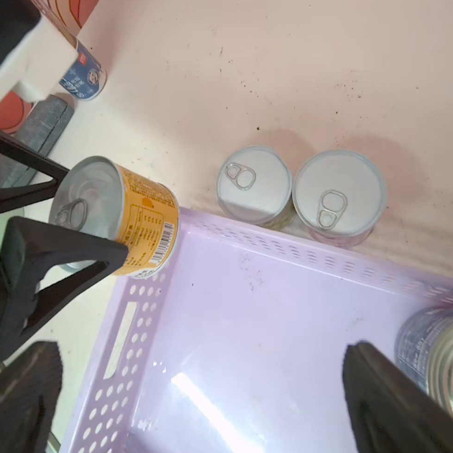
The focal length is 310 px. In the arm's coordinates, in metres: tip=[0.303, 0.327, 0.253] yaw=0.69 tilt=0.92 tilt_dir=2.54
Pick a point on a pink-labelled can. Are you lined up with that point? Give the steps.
Pink-labelled can: at (338, 184)
Going straight down, the gripper lands at: (293, 338)
Gap right in the image ≈ 0.056 m
Gap up in the image ≈ 0.117 m
Image right, in the arm's axes = (cos(yaw), sin(yaw)) = (cos(0.69), sin(0.69)) = (0.771, 0.637)
Image up, in the arm's axes = (-sin(yaw), cos(yaw)) = (-0.637, 0.771)
Move = gap right · image right + gap up · image up = 0.056 · (0.771, 0.637) + 0.117 · (-0.637, 0.771) = (-0.031, 0.126) m
New position = tip + move = (0.303, 0.327) + (-0.031, 0.126) = (0.272, 0.453) m
Distance to move = √((-0.031)² + 0.126²) = 0.130 m
Lined up (within 0.02 m)? 0.130 ≥ 0.02, so no
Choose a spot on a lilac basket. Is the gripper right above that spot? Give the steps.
Lilac basket: at (220, 384)
Going straight down, the gripper lands at: (293, 338)
Gap right in the image ≈ -0.076 m
Gap up in the image ≈ -0.040 m
Image right, in the arm's axes = (cos(yaw), sin(yaw)) = (cos(0.69), sin(0.69)) = (0.771, 0.637)
Image up, in the arm's axes = (-sin(yaw), cos(yaw)) = (-0.637, 0.771)
Move = gap right · image right + gap up · image up = -0.076 · (0.771, 0.637) + (-0.040) · (-0.637, 0.771) = (-0.033, -0.079) m
New position = tip + move = (0.303, 0.327) + (-0.033, -0.079) = (0.270, 0.248) m
Distance to move = √((-0.033)² + (-0.079)²) = 0.086 m
Lined up (within 0.02 m)? 0.086 ≥ 0.02, so no
